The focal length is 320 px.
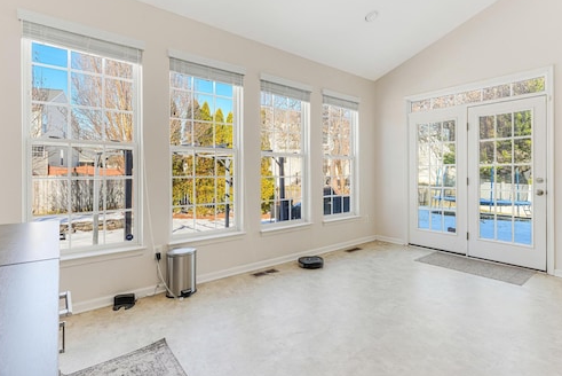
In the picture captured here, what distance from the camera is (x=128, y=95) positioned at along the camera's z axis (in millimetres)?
3055

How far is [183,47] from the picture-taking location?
129 inches

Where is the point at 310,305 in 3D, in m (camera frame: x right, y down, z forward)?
(0.26, 1.04, 2.92)

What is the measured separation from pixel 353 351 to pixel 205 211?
2069mm

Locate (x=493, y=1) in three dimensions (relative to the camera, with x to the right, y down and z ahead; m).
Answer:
(2.69, -2.36, 3.97)

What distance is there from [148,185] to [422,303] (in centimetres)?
277

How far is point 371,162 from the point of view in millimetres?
5416

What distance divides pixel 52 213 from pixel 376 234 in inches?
179

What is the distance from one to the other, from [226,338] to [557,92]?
429 cm

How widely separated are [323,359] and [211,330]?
0.87m

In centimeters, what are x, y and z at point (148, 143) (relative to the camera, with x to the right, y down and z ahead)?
(-127, -43, 308)

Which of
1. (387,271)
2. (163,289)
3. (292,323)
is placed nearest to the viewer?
(292,323)

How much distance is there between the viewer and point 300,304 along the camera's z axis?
2.94m

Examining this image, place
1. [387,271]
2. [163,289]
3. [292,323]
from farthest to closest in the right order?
[387,271] > [163,289] > [292,323]

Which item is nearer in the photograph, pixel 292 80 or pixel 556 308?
pixel 556 308

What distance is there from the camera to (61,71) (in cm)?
271

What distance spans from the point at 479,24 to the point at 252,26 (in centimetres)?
300

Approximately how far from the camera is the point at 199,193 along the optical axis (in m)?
3.51

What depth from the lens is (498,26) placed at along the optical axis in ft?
13.1

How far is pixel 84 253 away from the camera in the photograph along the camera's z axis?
281cm

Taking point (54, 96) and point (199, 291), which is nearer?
point (54, 96)

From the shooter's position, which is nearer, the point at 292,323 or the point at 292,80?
the point at 292,323

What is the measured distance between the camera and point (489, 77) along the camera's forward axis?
408 centimetres
